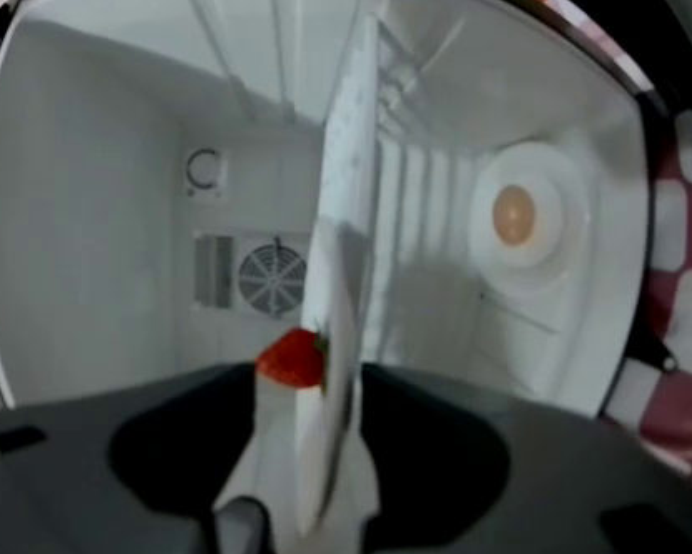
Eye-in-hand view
Input: Need the farther of the white-lined black fridge at <79, 258> and the point at <207, 158> from the camera. Not visible? Then just say "N/A".
Output: point at <207, 158>
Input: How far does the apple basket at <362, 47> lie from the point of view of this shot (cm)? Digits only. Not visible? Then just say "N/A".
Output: N/A
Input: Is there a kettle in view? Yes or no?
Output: no
